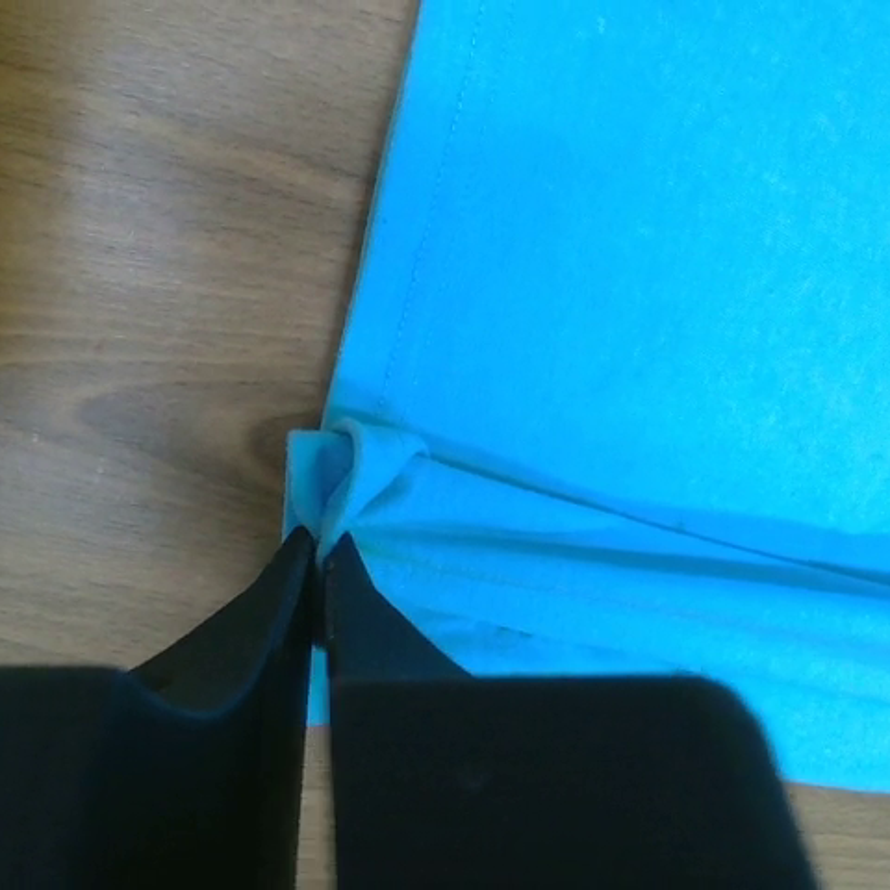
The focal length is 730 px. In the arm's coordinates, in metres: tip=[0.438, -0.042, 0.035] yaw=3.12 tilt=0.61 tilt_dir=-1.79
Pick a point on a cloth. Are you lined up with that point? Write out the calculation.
Cloth: pixel (627, 440)
Spot straight below the gripper: (312, 519)
Error right in the image ≈ 0.072 m
Error up in the image ≈ 0.017 m
Image right, in the arm's axes = (cos(yaw), sin(yaw)) = (cos(3.12), sin(3.12)) = (-1.000, 0.022)
Image up, in the arm's axes = (-sin(yaw), cos(yaw)) = (-0.022, -1.000)
Move = error right * image right + error up * image up = 0.072 * (-1.000, 0.022) + 0.017 * (-0.022, -1.000) = (-0.072, -0.015) m
New position = tip + move = (0.438, -0.042) + (-0.072, -0.015) = (0.366, -0.057) m
Distance to move = sqrt((-0.072)^2 + (-0.015)^2) = 0.074 m
Lined up (within 0.02 m)? 0.074 >= 0.02, so no
